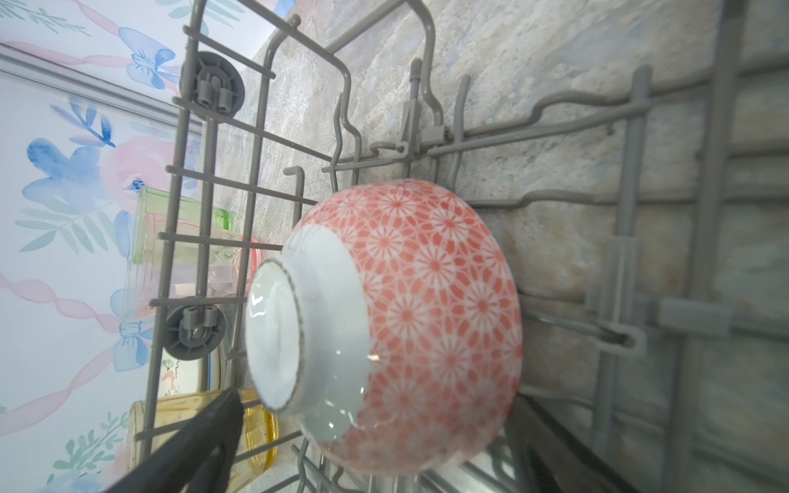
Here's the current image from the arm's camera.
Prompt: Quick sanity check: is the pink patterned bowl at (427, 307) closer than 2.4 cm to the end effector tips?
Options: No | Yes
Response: No

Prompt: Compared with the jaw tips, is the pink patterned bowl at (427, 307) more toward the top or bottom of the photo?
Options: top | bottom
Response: top

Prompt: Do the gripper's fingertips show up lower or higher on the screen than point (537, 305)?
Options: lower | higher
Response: lower

